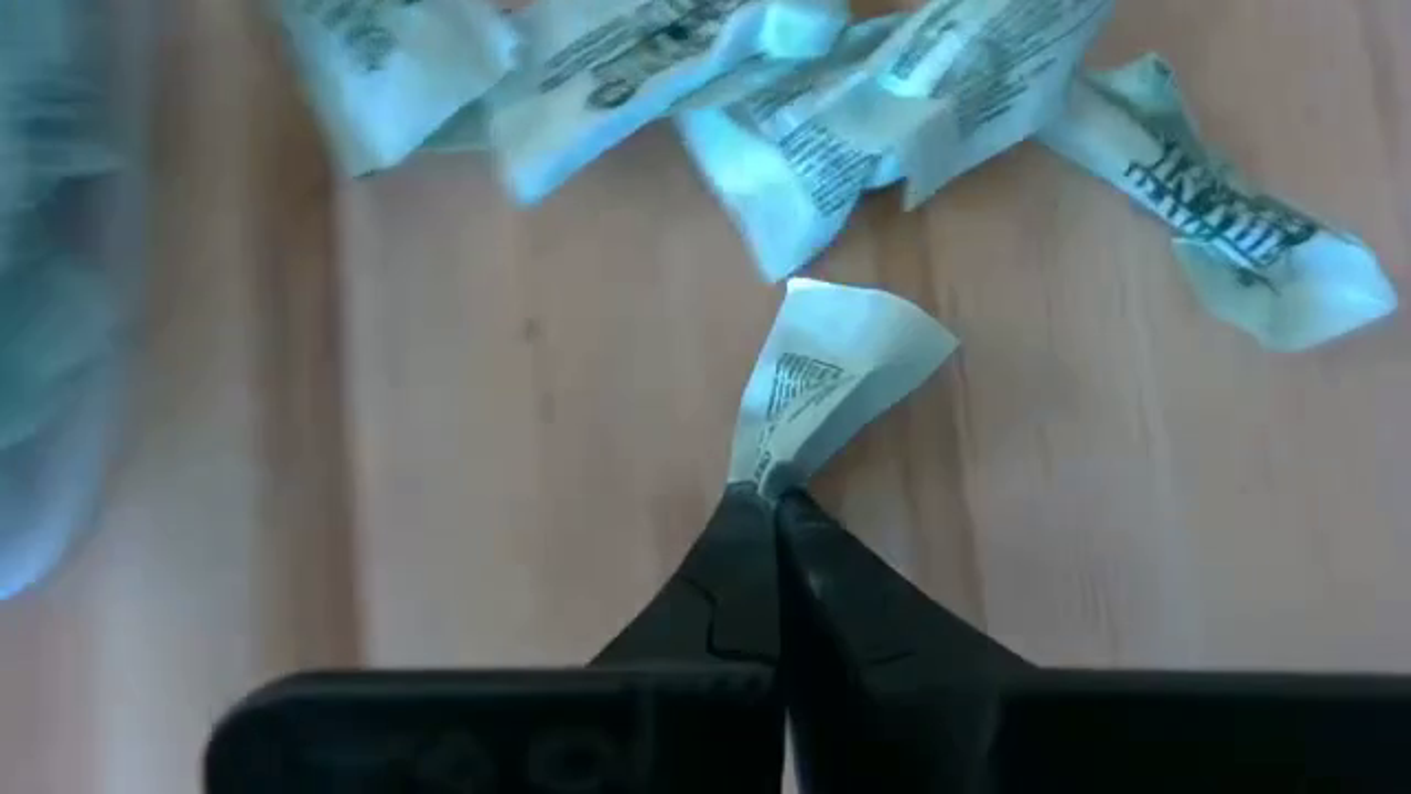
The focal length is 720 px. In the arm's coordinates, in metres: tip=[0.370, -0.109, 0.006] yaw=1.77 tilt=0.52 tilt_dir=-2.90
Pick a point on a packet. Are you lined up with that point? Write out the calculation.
Packet: at (777, 451)
Spot straight below the gripper: (775, 528)
Gap right in the picture ≈ -0.001 m
Gap up in the picture ≈ 0.011 m
Picture right, in the arm's axes = (cos(yaw), sin(yaw)) = (cos(1.77), sin(1.77)) = (-0.198, 0.980)
Picture up, in the arm's axes = (-sin(yaw), cos(yaw)) = (-0.980, -0.198)
Move = gap right · picture right + gap up · picture up = -0.001 · (-0.198, 0.980) + 0.011 · (-0.980, -0.198) = (-0.011, -0.003) m
Target = tip + move = (0.370, -0.109) + (-0.011, -0.003) = (0.359, -0.112) m
Distance to move = √((-0.011)² + (-0.003)²) = 0.011 m
Lined up (within 0.02 m)? 0.011 < 0.02, so yes
